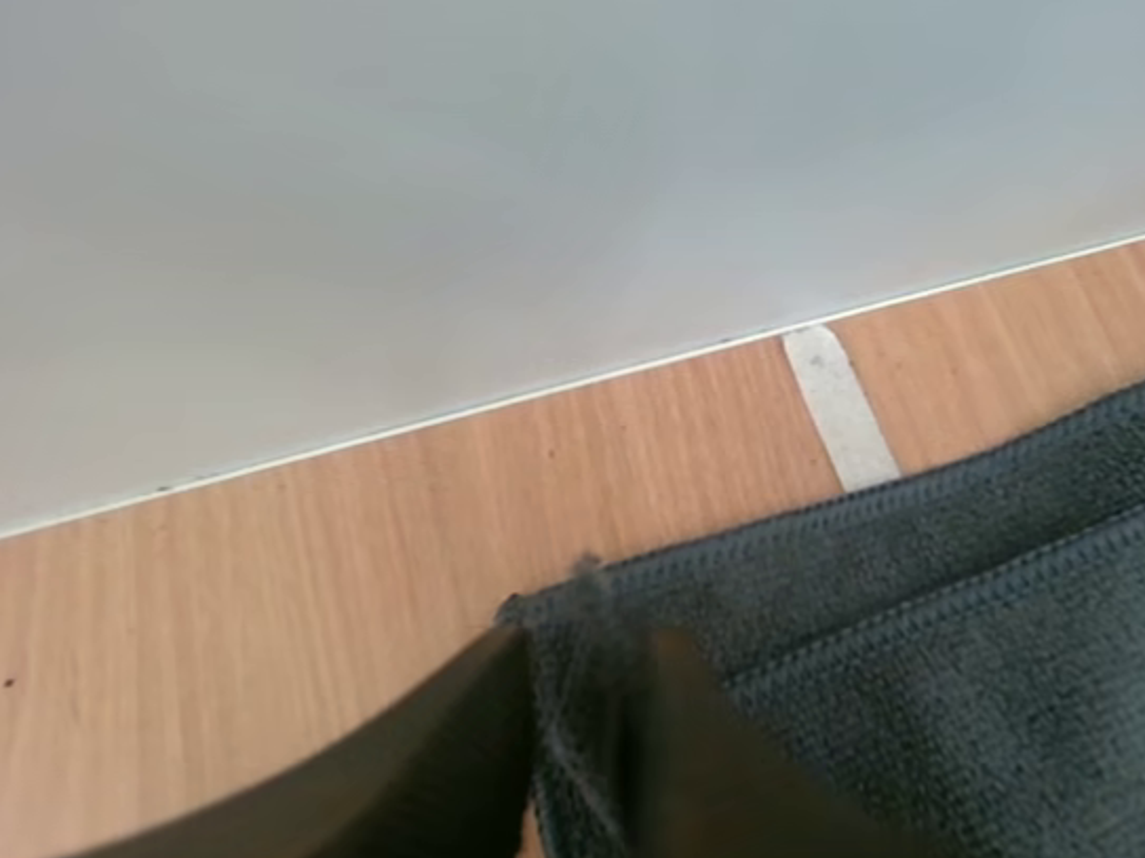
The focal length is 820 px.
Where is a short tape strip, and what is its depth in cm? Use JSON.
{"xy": [840, 407], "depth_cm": 15.9}
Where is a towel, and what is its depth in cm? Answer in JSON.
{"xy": [1080, 629], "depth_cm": 13.7}
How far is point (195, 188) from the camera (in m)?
0.09
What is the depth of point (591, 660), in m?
0.14
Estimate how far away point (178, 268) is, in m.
0.10
